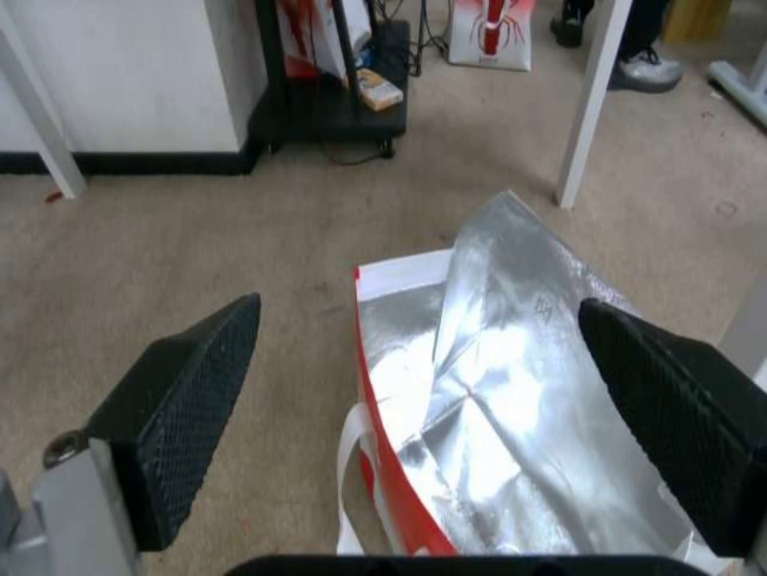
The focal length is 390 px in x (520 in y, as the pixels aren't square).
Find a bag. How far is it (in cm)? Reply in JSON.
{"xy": [488, 29], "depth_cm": 127.9}
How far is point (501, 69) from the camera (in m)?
1.353
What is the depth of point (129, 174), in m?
0.996
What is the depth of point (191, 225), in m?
0.877
